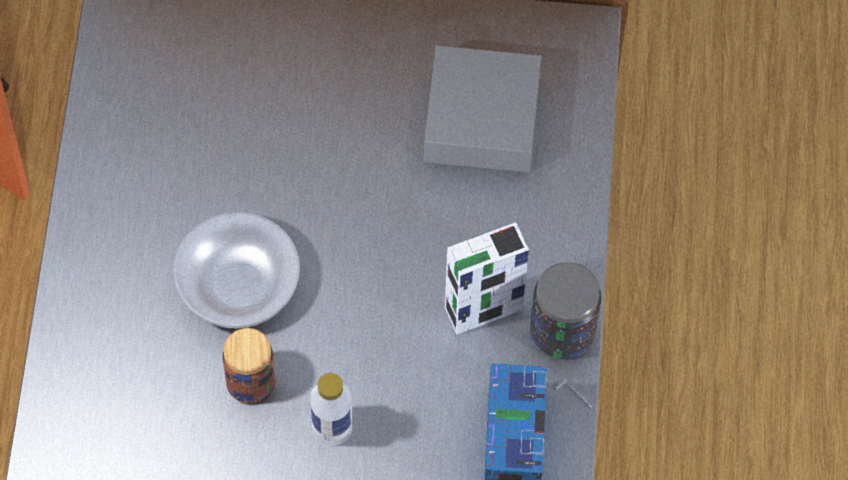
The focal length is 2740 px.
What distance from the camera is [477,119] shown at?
344.0 cm

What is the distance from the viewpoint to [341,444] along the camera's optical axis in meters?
3.303

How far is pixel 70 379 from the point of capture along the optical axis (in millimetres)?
3337

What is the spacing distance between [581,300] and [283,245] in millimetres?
388

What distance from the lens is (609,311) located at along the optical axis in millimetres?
4298

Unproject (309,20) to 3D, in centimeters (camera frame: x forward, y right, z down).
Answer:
(356.5, -14.9, -28.6)

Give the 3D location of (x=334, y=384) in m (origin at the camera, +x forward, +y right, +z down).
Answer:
(3.195, -0.105, 0.169)

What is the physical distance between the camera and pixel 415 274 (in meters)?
3.405

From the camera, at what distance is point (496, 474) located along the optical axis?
322.5 centimetres

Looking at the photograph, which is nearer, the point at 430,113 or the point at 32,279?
the point at 430,113

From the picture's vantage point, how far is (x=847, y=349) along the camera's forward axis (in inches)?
168.28

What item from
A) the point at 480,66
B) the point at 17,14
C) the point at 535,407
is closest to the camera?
the point at 535,407

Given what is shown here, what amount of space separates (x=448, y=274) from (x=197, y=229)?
1.073 feet

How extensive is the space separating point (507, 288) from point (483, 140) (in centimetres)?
22.1

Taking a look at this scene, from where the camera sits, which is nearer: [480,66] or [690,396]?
[480,66]

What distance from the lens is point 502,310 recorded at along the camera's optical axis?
3360 mm

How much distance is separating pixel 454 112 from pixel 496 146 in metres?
0.071

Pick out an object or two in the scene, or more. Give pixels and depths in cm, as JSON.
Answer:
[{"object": "box", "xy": [486, 278], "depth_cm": 325.5}]
